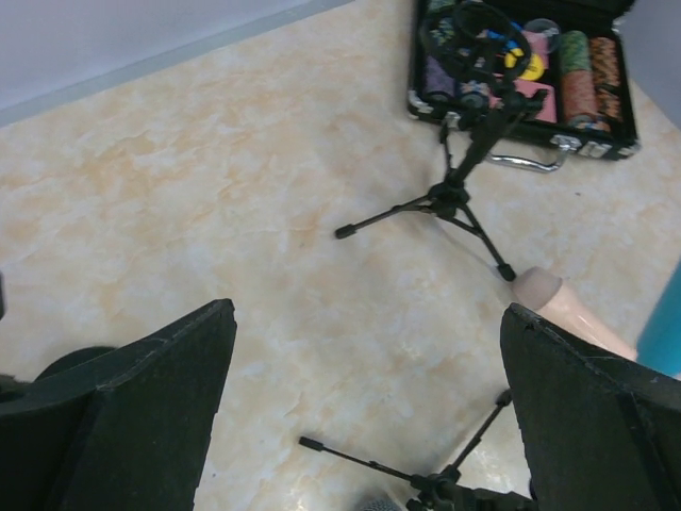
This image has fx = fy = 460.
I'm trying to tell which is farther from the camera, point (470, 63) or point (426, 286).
point (426, 286)
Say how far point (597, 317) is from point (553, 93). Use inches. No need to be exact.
12
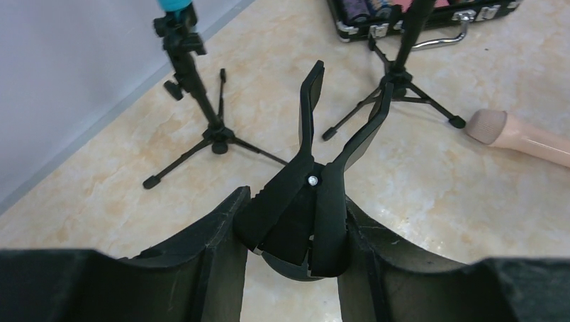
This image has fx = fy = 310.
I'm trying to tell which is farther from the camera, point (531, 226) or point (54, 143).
point (54, 143)
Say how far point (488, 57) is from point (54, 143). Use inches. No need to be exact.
27
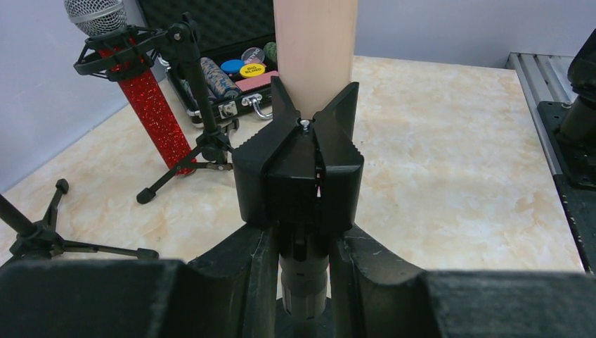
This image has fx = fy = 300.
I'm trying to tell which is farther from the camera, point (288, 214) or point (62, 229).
point (62, 229)
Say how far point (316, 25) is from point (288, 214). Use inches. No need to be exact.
3
